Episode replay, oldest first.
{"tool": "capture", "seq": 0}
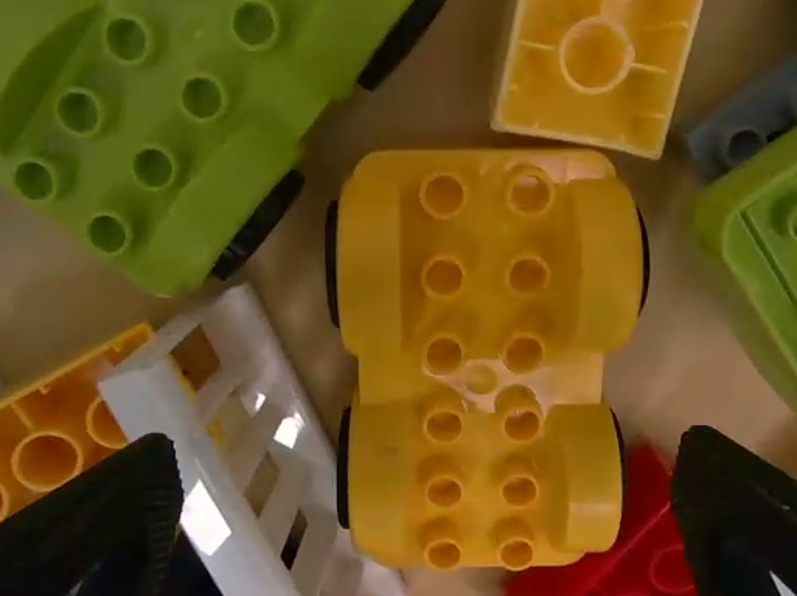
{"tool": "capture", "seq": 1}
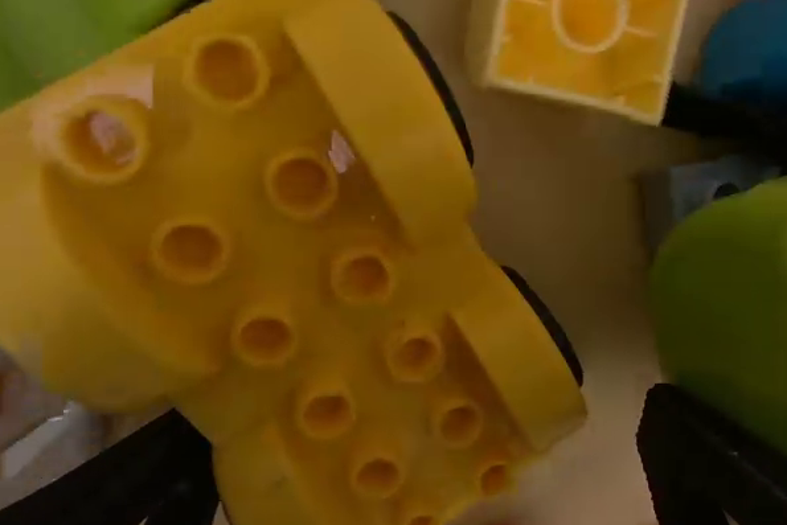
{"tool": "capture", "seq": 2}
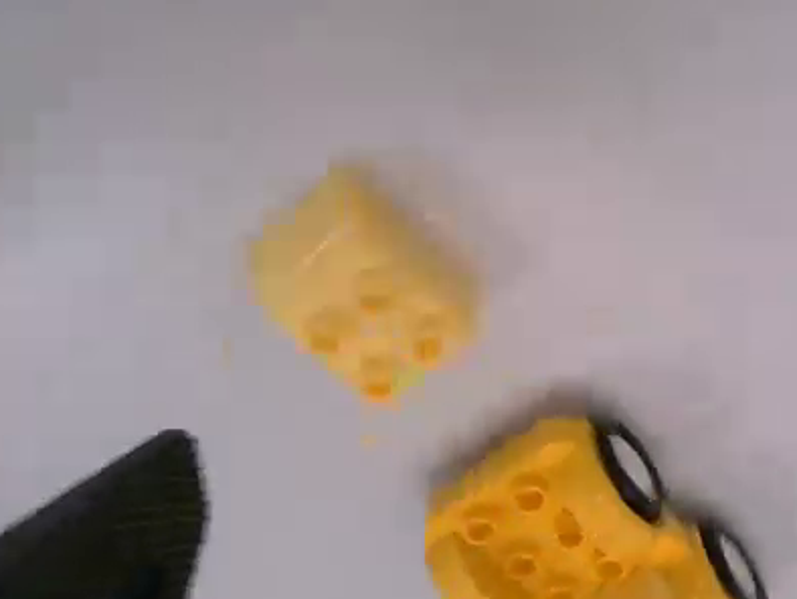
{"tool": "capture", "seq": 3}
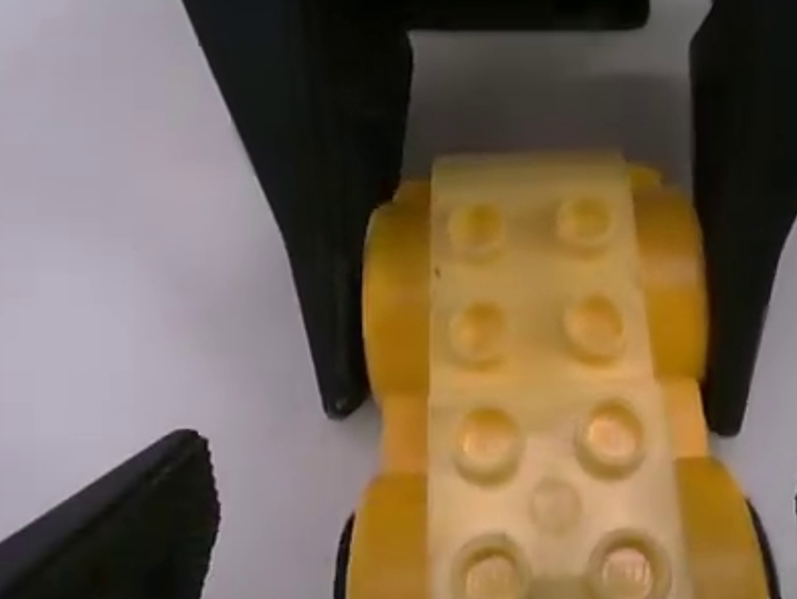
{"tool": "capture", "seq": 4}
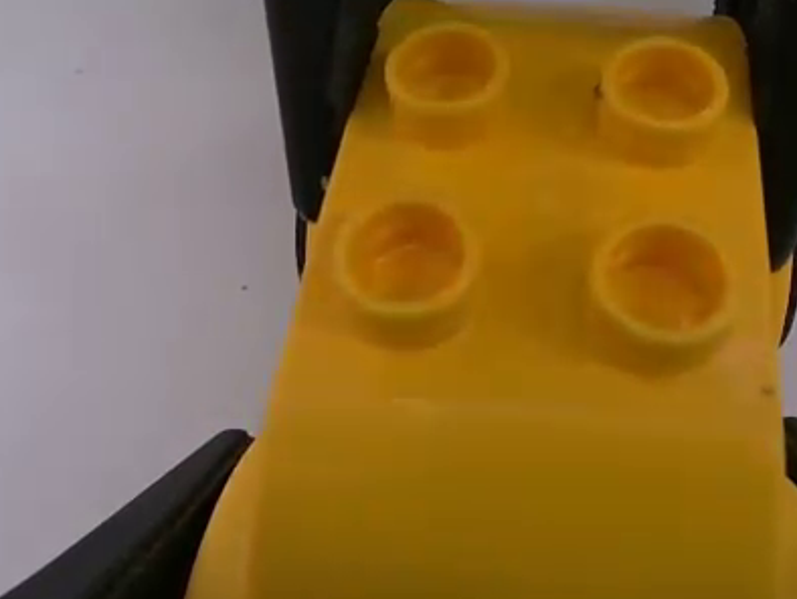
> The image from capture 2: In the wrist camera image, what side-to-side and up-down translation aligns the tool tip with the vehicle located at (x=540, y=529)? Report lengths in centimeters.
right 0.8 / down 8.5
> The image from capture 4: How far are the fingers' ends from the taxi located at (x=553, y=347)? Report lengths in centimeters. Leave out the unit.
4.7
